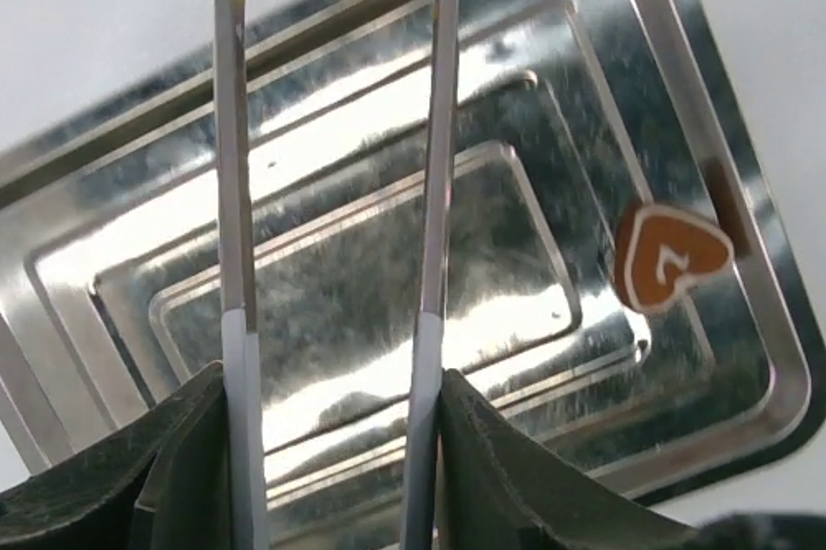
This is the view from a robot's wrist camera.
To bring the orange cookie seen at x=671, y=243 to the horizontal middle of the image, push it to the left.
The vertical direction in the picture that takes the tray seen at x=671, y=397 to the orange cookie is up.
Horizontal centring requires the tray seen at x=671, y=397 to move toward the left.
